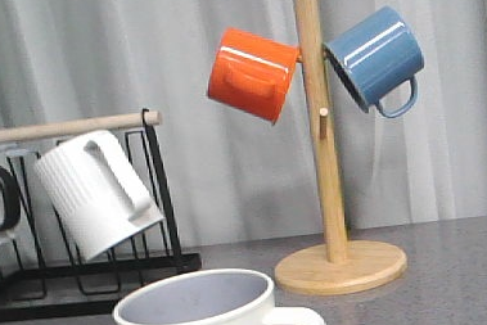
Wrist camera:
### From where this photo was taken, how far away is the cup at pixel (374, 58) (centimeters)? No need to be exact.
56 centimeters

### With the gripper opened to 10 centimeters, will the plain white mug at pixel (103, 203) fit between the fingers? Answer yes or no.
yes

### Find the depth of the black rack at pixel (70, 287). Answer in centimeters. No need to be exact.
68 centimeters

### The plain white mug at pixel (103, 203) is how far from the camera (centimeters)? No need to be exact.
57 centimeters

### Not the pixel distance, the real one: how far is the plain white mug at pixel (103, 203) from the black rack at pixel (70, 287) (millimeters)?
149 millimeters

